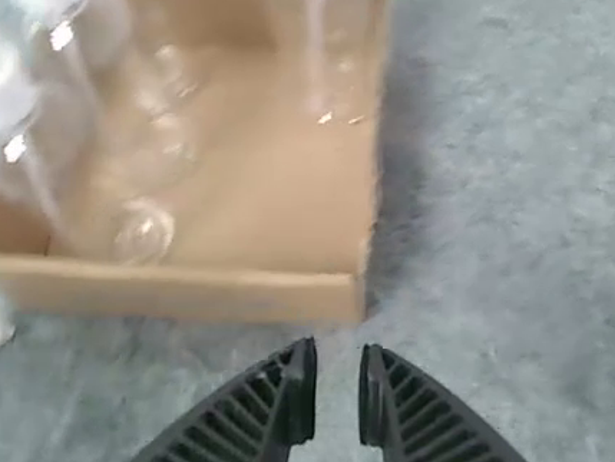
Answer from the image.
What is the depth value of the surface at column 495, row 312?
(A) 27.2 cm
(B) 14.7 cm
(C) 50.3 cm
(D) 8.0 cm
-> (A) 27.2 cm
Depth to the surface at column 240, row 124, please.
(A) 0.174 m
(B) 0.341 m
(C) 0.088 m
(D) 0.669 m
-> (B) 0.341 m
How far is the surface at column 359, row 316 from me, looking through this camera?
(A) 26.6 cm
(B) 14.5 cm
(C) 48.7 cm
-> (A) 26.6 cm
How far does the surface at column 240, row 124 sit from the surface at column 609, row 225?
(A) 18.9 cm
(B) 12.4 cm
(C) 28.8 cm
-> (A) 18.9 cm
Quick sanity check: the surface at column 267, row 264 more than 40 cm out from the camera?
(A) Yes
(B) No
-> (B) No
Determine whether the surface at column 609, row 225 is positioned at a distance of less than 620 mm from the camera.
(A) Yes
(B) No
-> (A) Yes
